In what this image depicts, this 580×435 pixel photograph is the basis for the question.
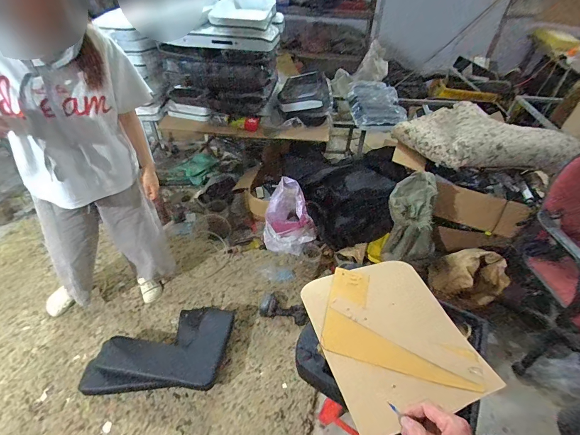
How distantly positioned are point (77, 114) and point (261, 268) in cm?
116.8

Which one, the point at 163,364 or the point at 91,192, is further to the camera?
the point at 163,364

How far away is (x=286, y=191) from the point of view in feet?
6.336

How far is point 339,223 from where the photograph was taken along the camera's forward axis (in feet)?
6.661

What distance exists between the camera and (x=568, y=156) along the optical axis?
1.813 metres

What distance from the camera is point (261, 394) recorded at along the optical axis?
56.73 inches

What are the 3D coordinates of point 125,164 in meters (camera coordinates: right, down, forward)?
(-0.655, -0.212, 1.268)

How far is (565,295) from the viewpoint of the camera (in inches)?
54.22

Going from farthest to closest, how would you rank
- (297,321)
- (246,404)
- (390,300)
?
(297,321) > (246,404) > (390,300)

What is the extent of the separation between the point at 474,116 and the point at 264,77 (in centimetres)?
128.5

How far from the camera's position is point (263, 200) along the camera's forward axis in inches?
85.31

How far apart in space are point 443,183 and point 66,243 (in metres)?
1.943

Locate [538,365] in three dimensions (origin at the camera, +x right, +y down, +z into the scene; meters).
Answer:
(1.173, 0.696, 1.505)

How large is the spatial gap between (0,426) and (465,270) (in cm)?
217.0

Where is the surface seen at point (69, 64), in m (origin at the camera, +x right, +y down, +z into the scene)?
(-0.650, -0.449, 0.939)

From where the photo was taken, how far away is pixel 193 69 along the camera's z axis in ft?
6.200

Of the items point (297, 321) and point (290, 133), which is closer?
point (297, 321)

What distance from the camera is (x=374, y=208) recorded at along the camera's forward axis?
200.4 centimetres

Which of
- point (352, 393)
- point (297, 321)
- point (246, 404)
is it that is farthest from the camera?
point (297, 321)

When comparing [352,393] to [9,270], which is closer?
[352,393]

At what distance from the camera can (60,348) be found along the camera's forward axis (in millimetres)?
1560

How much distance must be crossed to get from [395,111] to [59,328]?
94.49 inches

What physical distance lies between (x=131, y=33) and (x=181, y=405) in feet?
6.280
